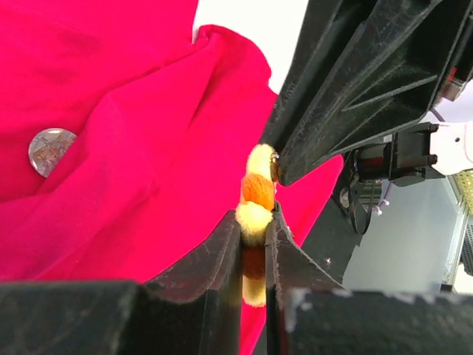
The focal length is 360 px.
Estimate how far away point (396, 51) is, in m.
0.148
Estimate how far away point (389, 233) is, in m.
0.702
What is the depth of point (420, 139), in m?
0.523
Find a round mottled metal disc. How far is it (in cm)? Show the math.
Pixel: (51, 142)
Endpoints: (34, 166), (61, 129)
Size in pixels = √((61 − 34)² + (166 − 129)²) = 46 px
Actual size ≈ 3.7 cm
Distance from the camera = focal length × actual size / size in pixels = 360 × 3.7 / 46 = 29.0 cm
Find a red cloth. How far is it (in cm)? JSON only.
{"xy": [54, 51], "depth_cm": 29.9}
